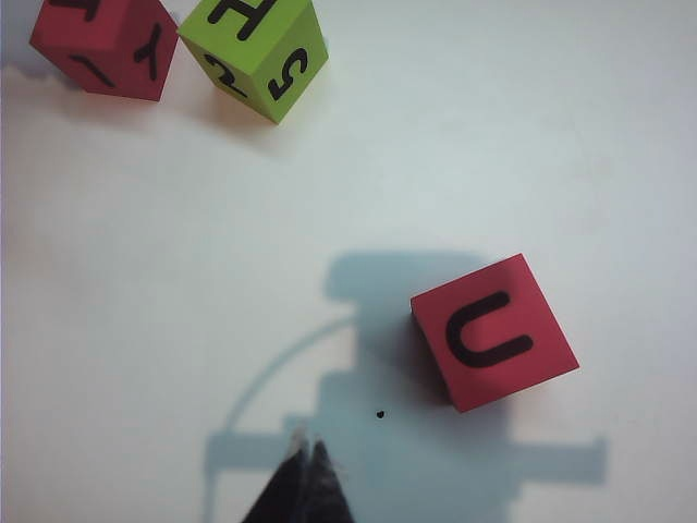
> Once the picture is rotated 180 degrees, which would have the smaller top-origin y pixel value, the red block at x=494, y=337 or the green block at x=259, y=49?
The red block
> Viewing this photo on a small screen that starts at the top and scrolls down, which of the green block at x=259, y=49 or the red block at x=494, y=337 comes into view first?
The green block
> Would moving the green block at x=259, y=49 a bit to the left, as the camera sees it, bring it sideways closer to the red block at x=494, y=337?
No
> Someone facing the camera is told to glance toward the red block at x=494, y=337. With 12 o'clock straight ahead, should they glance nearer 9 o'clock or 3 o'clock?
9 o'clock
> A stop to keep the green block at x=259, y=49 from being dragged toward the gripper should go on which side of the green block at x=259, y=49, left or right, in the camera's view?
Right
